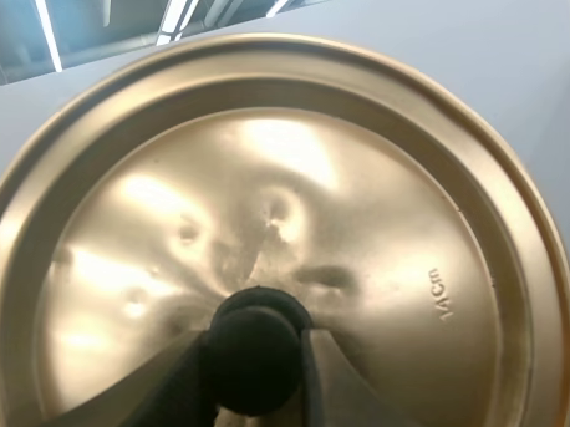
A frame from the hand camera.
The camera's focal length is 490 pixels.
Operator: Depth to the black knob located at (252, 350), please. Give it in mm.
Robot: Its depth is about 117 millimeters.
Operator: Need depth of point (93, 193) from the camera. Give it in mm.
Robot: I'd say 155 millimeters.
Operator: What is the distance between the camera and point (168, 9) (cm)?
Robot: 394 centimeters from the camera.
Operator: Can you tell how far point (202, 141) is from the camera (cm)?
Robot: Point (202, 141) sits about 16 centimeters away.
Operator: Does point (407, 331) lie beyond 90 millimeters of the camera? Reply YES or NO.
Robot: YES
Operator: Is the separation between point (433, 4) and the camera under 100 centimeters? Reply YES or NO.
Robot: YES
